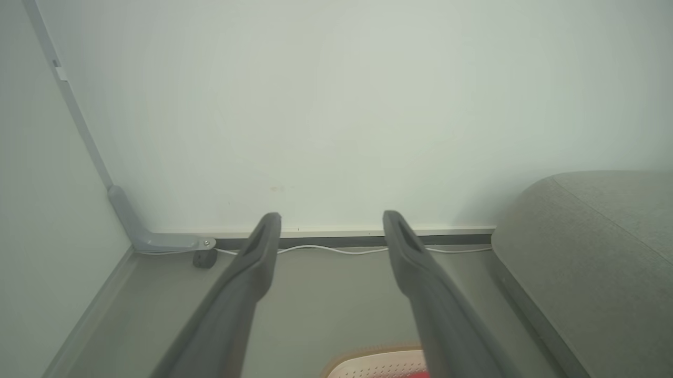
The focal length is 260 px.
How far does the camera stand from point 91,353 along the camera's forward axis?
0.505 m

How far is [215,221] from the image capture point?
721 millimetres

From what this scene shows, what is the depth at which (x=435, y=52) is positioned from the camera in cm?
51.1

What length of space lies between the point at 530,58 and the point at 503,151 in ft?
0.732

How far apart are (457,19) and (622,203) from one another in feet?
1.489

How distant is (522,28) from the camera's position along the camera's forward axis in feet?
1.627

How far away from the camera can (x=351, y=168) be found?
2.155ft

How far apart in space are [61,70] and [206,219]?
0.432 metres

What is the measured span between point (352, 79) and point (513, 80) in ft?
1.183

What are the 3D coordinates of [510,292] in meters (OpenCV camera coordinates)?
(0.436, 0.238, 0.645)

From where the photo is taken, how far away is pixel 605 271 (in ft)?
1.325

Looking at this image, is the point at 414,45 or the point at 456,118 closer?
the point at 414,45

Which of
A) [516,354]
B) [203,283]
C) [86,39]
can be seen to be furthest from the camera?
[203,283]

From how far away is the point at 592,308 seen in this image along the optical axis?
0.419 m

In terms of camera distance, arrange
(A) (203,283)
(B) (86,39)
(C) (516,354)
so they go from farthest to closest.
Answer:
(A) (203,283), (C) (516,354), (B) (86,39)

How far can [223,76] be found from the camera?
0.504 m

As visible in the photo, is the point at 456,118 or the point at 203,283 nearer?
the point at 456,118

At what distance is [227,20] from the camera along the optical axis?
1.470ft

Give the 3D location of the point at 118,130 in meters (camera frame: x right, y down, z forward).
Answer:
(-0.488, -0.152, 0.543)

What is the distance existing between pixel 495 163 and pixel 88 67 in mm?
947

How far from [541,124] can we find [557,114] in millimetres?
41

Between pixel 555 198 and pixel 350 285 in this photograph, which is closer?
pixel 555 198

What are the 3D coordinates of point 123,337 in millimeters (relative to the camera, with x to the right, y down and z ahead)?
(-482, 309, 540)
